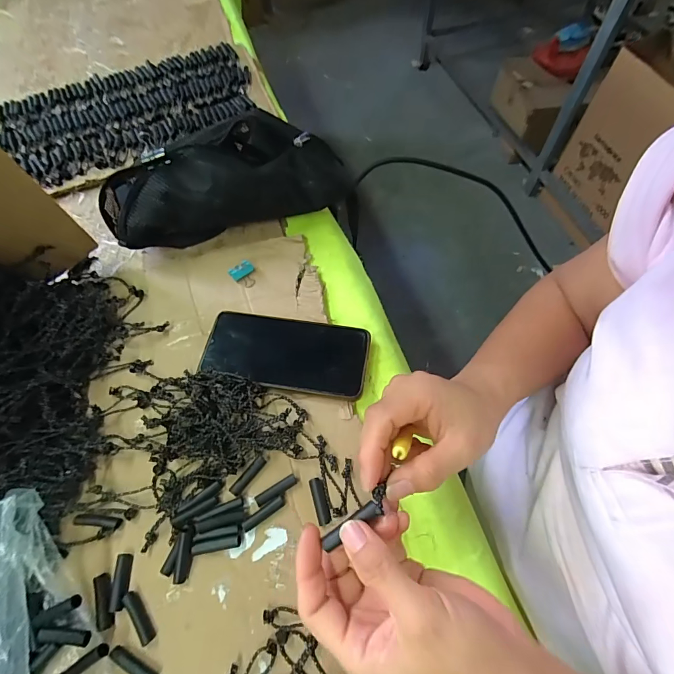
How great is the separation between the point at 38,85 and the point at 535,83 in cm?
165.3

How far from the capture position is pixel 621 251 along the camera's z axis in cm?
24.8

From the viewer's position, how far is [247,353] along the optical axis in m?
0.366

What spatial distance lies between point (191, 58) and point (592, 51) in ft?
4.108

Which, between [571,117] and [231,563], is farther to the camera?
[571,117]

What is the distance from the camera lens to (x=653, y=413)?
20.3cm

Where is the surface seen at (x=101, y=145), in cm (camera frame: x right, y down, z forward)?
(-34.2, -27.8, 53.4)

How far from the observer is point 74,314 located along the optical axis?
1.229ft

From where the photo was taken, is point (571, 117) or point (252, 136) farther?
point (571, 117)

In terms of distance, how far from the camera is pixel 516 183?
62.04 inches

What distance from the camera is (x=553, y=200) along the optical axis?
4.713ft

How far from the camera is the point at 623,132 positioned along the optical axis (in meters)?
1.210

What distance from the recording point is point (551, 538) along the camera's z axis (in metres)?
0.277

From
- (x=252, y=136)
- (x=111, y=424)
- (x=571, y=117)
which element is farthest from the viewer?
(x=571, y=117)

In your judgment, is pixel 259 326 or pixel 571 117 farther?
pixel 571 117

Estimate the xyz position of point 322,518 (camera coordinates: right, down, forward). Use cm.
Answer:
(-1.2, 14.9, 30.1)

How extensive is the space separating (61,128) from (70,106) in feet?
0.168

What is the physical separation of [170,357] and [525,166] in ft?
5.729

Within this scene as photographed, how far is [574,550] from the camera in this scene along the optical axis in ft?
0.872

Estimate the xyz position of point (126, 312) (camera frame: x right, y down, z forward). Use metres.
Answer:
(-0.232, -0.026, 0.405)

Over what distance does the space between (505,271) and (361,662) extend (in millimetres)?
1413

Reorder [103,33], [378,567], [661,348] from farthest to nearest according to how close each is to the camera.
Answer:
[103,33]
[661,348]
[378,567]

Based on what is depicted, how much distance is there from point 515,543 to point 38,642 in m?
0.377
